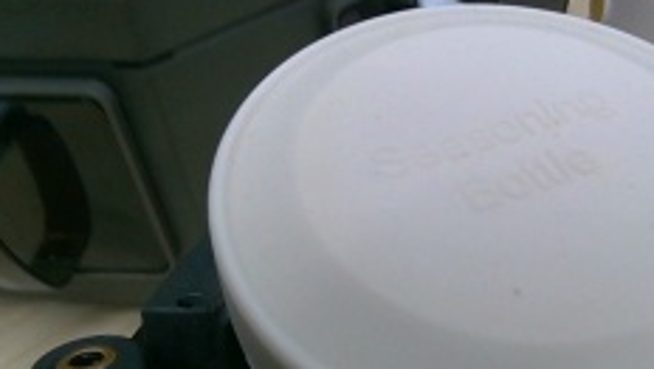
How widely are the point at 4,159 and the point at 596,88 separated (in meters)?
0.16

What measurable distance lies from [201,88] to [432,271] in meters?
0.13

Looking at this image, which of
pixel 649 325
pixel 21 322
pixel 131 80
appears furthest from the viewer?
pixel 21 322

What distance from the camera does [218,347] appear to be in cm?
7.7

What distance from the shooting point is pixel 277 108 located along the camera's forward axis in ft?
0.25

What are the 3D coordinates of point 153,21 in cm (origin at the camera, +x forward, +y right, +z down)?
(15.9, -4.2, -4.0)

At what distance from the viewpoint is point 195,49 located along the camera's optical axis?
17.1cm

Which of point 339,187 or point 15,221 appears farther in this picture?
point 15,221

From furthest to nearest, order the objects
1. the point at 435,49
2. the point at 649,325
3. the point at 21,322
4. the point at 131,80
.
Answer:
the point at 21,322 > the point at 131,80 > the point at 435,49 > the point at 649,325

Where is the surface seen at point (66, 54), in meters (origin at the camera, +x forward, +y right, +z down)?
(0.165, -0.065, -0.032)

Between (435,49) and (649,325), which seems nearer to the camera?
(649,325)

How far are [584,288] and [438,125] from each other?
0.086ft

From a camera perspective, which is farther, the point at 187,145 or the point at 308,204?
the point at 187,145

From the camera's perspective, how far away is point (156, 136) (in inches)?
7.07

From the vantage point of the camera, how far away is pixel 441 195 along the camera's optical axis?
6.5 centimetres

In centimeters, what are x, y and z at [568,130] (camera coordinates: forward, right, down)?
(7.1, 2.9, -0.6)

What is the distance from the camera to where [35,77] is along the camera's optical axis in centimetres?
17.2

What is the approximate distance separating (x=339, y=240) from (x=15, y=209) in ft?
0.51

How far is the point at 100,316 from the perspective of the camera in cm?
25.6

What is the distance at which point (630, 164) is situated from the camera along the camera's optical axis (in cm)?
6.7

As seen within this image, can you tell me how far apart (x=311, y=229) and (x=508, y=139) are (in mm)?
26

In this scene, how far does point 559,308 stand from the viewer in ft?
0.18
